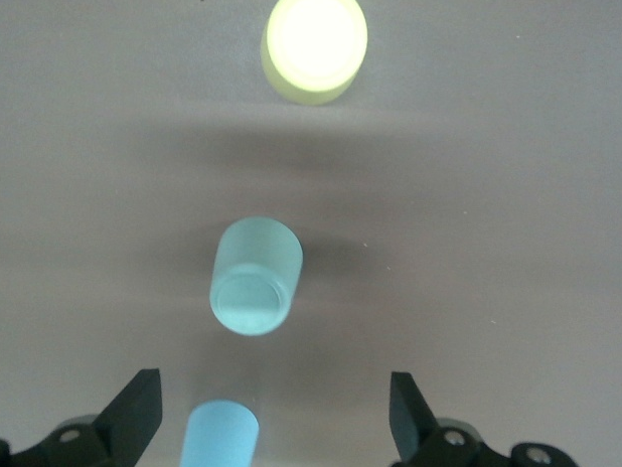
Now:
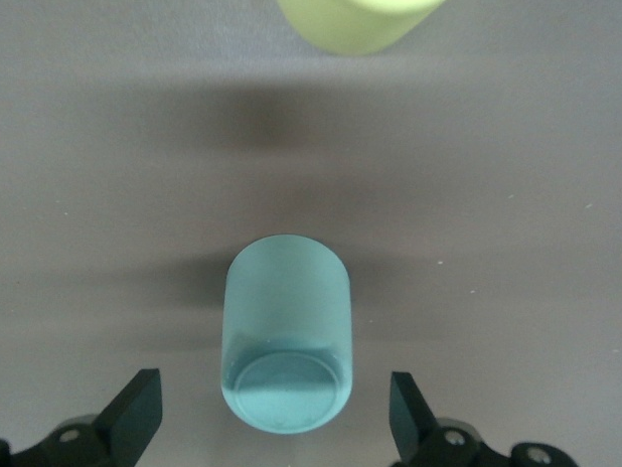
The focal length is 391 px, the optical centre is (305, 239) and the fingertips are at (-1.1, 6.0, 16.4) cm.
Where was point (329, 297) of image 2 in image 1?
[284, 254]
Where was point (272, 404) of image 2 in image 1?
[240, 312]
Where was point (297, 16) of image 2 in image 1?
[272, 82]
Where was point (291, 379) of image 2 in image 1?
[253, 296]
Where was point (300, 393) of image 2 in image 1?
[258, 306]
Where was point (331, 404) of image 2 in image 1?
[276, 315]
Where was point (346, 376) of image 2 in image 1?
[286, 299]
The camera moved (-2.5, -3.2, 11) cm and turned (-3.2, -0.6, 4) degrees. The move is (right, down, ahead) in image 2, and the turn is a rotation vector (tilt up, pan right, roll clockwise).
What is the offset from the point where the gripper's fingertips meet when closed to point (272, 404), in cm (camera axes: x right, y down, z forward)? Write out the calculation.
Match in image 1: (240, 312)
Lens distortion: small
Corrected for the turn = (240, 312) rotated by (3.2, 0.6, -4) degrees = (249, 294)
Parallax in y = 294 − 404 = -110 px
Pixels from centre = 294 − 239 = 55 px
Depth = (focal length × move down − pixels from centre × move ahead) / parallax = (391 × (-3.2) − 55 × 11) / (-110) = (-1251.2 − 605) / (-110) = -1856.2 / (-110) = 16.9 cm
Right of the camera = (x − centre x) × depth / focal length = (272 − 305) × 16.9 / 391 = -1.4 cm
Down from the camera = (y − centre y) × depth / focal length = (404 − 239) × 16.9 / 391 = 7.1 cm
From the fingertips = (right, down, depth) − fingertips = (-1.4, 7.1, 16.9) − (-1.1, 6.0, 16.4) = (-0.3, 1.1, 0.5) cm
Between the fingers? maybe
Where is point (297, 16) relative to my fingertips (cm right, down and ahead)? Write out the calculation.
Match in image 1: (272, 82)
Lens distortion: small
Corrected for the turn = (272, 82) rotated by (3.2, 0.6, -4) degrees = (263, 59)
Parallax in y = 59 − 16 = 43 px
Pixels from centre = 59 − 239 = -180 px
Depth = (focal length × move down − pixels from centre × move ahead) / parallax = (391 × (-3.2) − (-180) × 11) / 43 = (-1251.2 − (-1980)) / 43 = 728.8 / 43 = 16.9 cm
Right of the camera = (x − centre x) × depth / focal length = (297 − 305) × 16.9 / 391 = -0.3 cm
Down from the camera = (y − centre y) × depth / focal length = (16 − 239) × 16.9 / 391 = -9.6 cm
From the fingertips = (right, down, depth) − fingertips = (-0.3, -9.6, 16.9) − (-1.1, 6.0, 16.4) = (0.8, -15.6, 0.5) cm
Between the fingers? no
